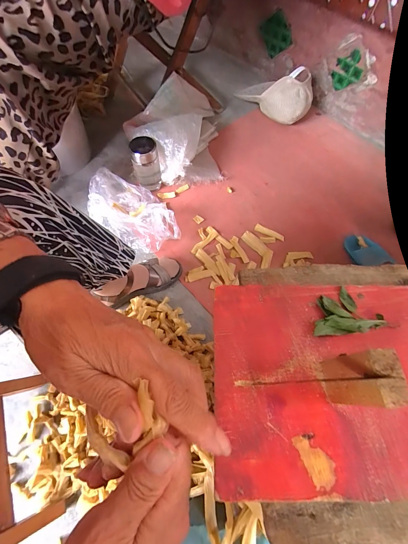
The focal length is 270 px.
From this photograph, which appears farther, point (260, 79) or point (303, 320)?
point (260, 79)

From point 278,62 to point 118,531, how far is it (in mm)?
1304

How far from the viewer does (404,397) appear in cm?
15.7

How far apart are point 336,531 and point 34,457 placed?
1.967 feet

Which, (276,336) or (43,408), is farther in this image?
(43,408)

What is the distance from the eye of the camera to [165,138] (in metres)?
0.734

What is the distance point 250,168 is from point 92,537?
0.920m

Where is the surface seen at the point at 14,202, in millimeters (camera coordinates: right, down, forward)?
(-199, -73, 282)

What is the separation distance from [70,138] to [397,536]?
98.0 centimetres

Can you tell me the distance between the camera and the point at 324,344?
240 mm

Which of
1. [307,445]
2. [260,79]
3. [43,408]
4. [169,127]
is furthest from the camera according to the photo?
[260,79]

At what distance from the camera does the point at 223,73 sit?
108.3 centimetres

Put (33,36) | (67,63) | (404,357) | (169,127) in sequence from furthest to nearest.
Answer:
(169,127) > (67,63) > (33,36) > (404,357)

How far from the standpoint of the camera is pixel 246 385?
0.225m

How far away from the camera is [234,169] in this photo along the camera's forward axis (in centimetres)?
88.9

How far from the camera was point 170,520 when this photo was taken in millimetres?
148

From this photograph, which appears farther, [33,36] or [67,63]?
[67,63]

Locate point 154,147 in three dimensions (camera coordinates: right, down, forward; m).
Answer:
(-0.132, -0.331, 0.710)

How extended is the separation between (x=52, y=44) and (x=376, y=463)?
0.709 m

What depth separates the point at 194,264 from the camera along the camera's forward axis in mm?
760

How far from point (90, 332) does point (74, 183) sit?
2.676 ft

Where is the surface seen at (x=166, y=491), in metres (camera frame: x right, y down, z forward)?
(-0.021, 0.127, 0.154)

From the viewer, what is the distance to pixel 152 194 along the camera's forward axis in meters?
0.834
